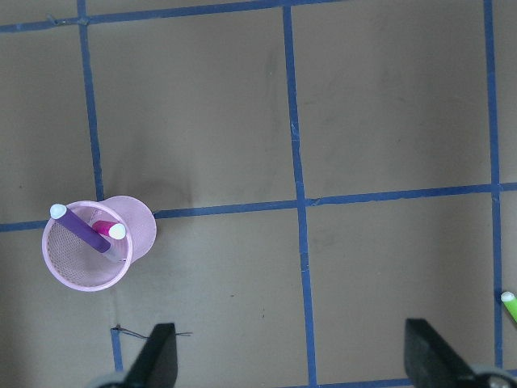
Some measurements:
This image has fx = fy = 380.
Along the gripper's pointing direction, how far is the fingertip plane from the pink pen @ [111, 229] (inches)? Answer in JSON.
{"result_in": 7.9}

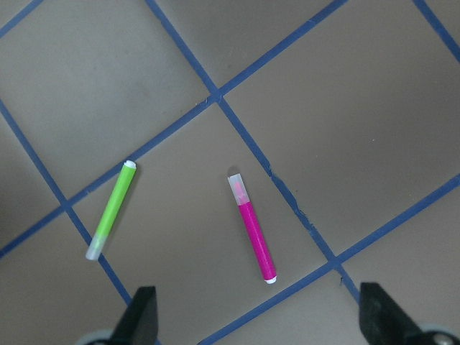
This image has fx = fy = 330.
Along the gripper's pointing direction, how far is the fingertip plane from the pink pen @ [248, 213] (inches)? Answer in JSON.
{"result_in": 8.9}

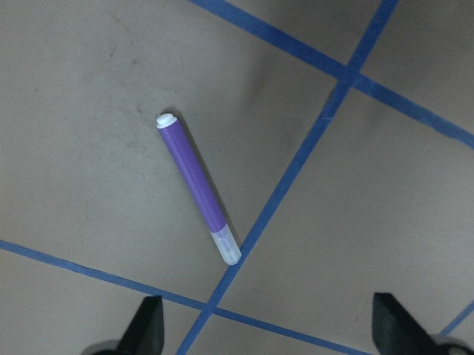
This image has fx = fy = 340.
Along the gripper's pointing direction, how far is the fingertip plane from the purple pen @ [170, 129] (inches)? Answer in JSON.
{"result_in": 3.2}

